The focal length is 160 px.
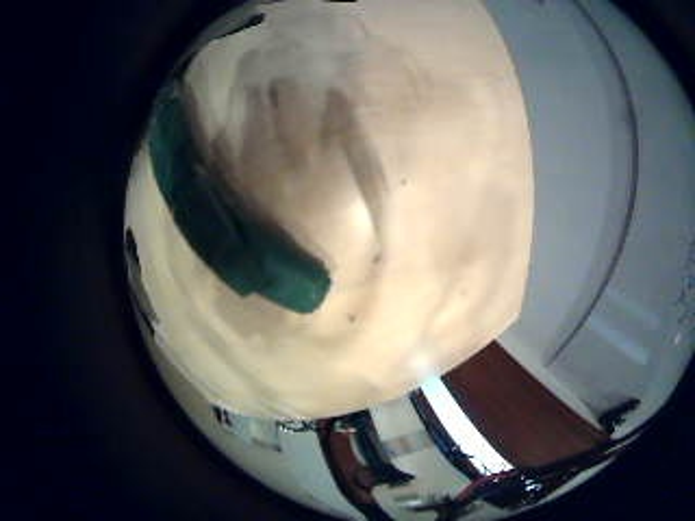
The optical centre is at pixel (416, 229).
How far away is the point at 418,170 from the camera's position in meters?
0.114

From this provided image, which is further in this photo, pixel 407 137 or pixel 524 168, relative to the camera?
pixel 524 168

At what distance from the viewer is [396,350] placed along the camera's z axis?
16.4 cm

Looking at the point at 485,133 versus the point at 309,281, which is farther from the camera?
the point at 485,133

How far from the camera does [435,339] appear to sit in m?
0.187

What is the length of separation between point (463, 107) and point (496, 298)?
9.62 inches

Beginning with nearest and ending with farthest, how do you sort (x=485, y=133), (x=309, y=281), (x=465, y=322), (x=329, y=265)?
(x=309, y=281), (x=329, y=265), (x=485, y=133), (x=465, y=322)

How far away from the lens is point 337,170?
0.093 metres

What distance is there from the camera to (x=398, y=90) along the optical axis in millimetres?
90

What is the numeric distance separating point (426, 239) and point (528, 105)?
0.663 meters

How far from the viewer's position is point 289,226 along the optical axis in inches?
3.50

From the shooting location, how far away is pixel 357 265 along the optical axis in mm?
116

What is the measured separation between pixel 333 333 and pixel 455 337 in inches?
6.55

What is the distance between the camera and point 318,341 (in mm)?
120

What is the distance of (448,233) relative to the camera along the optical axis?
143mm

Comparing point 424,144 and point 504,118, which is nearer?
point 424,144

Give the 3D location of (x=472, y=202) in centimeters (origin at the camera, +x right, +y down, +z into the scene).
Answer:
(5.0, -2.4, 14.4)

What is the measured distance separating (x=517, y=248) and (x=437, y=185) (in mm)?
159

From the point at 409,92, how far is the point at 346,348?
233 mm

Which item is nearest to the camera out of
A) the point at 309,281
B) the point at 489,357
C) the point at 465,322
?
the point at 309,281

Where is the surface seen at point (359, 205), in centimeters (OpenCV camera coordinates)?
(-3.9, -1.6, 10.5)

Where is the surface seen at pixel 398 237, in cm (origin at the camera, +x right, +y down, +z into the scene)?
(-1.5, 0.6, 12.4)

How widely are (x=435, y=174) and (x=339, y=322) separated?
0.490ft
